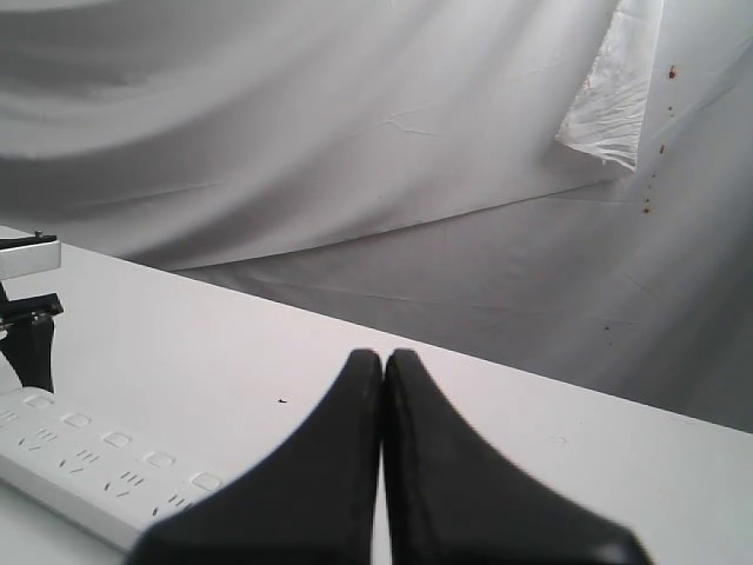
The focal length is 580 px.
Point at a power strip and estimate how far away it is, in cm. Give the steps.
Position in the image: (82, 465)
Endpoints: (72, 521), (118, 426)
Size in pixels = √((118 − 72)² + (521 − 426)²) = 106 px
Physical size ≈ 7.8 cm
Distance = focal length × physical size / size in pixels = 580 × 7.8 / 106 = 42.7 cm
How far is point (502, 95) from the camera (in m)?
1.127
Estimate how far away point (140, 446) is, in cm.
43.1
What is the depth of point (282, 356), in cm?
65.7
